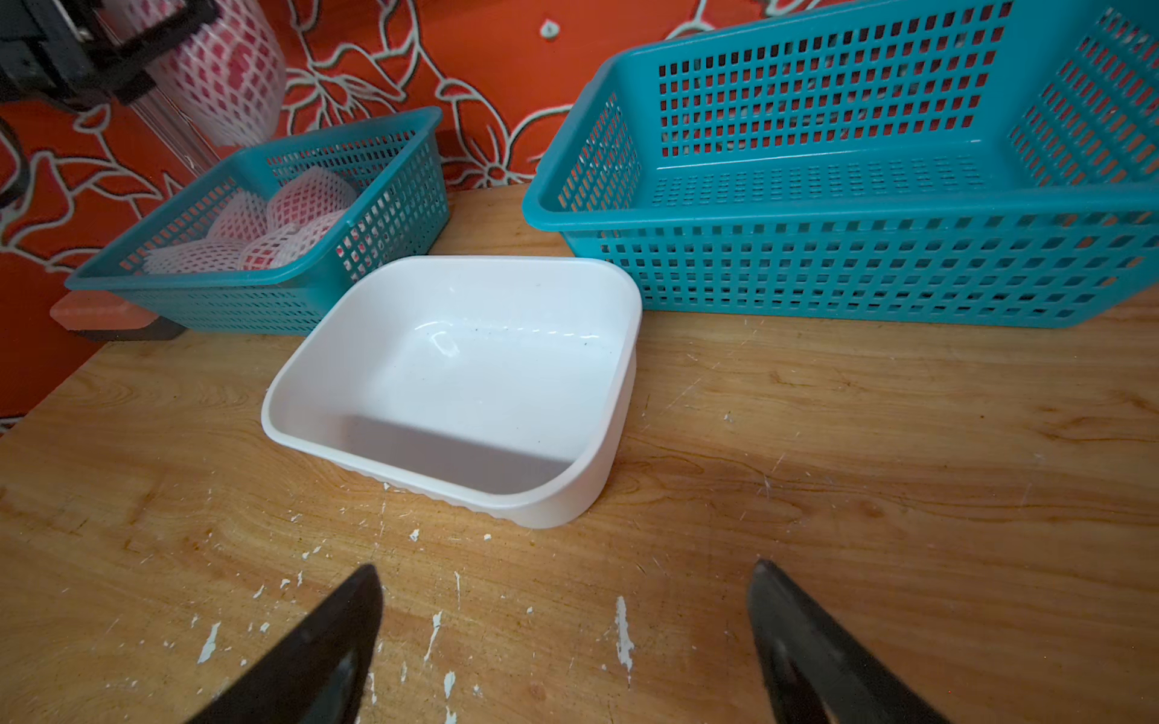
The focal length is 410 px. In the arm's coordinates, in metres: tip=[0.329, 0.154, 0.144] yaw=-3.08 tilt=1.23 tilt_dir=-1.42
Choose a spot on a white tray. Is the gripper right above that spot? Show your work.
White tray: pixel (456, 383)
Going straight down, the gripper lands at: (639, 672)
Offset right in the picture ~ -0.129 m
Offset up in the picture ~ 0.182 m
Picture right, in the arm's axes = (cos(yaw), sin(yaw)) = (cos(-3.08), sin(-3.08)) = (-0.998, -0.062)
Picture up, in the arm's axes = (-sin(yaw), cos(yaw)) = (0.062, -0.998)
Move = offset right * picture right + offset up * picture up = -0.129 * (-0.998, -0.062) + 0.182 * (0.062, -0.998) = (0.140, -0.174) m
Goal = tip + move = (0.329, 0.154) + (0.140, -0.174) = (0.469, -0.020) m
Length of the move = sqrt(0.140**2 + (-0.174)**2) = 0.223 m
Lined up (within 0.02 m)? 0.223 >= 0.02, so no
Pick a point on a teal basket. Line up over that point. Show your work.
Teal basket: pixel (891, 161)
Going straight down, the gripper lands at: (639, 672)
Offset right in the picture ~ 0.263 m
Offset up in the picture ~ 0.335 m
Picture right, in the arm's axes = (cos(yaw), sin(yaw)) = (cos(-3.08), sin(-3.08)) = (-0.998, -0.062)
Picture up, in the arm's axes = (-sin(yaw), cos(yaw)) = (0.062, -0.998)
Move = offset right * picture right + offset up * picture up = 0.263 * (-0.998, -0.062) + 0.335 * (0.062, -0.998) = (-0.242, -0.351) m
Goal = tip + move = (0.329, 0.154) + (-0.242, -0.351) = (0.087, -0.197) m
Length of the move = sqrt((-0.242)**2 + (-0.351)**2) = 0.426 m
Lined up before moving (within 0.02 m)? 0.426 >= 0.02, so no
